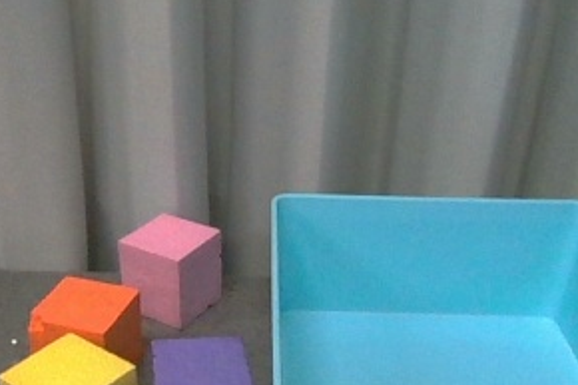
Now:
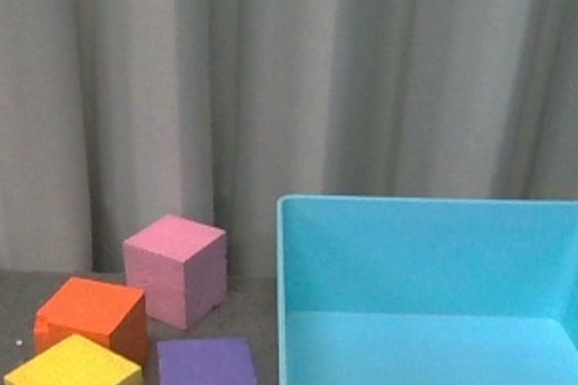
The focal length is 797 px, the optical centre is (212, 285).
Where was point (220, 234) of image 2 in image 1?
[215, 233]
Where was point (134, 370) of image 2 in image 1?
[129, 369]
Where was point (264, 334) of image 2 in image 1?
[259, 333]
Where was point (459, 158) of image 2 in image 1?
[453, 157]
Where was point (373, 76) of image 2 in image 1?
[368, 75]
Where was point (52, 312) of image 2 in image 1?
[47, 311]
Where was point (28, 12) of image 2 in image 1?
[23, 12]
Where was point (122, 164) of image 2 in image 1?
[117, 163]
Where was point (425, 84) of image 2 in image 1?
[419, 83]
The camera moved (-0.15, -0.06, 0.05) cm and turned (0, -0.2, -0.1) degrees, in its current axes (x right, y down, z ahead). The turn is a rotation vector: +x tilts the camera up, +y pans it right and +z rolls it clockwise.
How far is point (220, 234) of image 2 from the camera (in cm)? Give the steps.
Match in image 1: (215, 233)
Lens distortion: small
Without the rotation = (215, 233) rotated by (0, 0.2, 0.1) degrees = (218, 233)
Shift in x = 218 - 220 = -2 px, too small to triangulate
Depth ~ 64.2 cm
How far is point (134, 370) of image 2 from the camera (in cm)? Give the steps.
Match in image 1: (129, 369)
Lens distortion: small
Without the rotation = (129, 369) rotated by (0, 0.2, 0.1) degrees = (132, 369)
Shift in x = 132 - 134 = -2 px, too small to triangulate
Depth ~ 47.7 cm
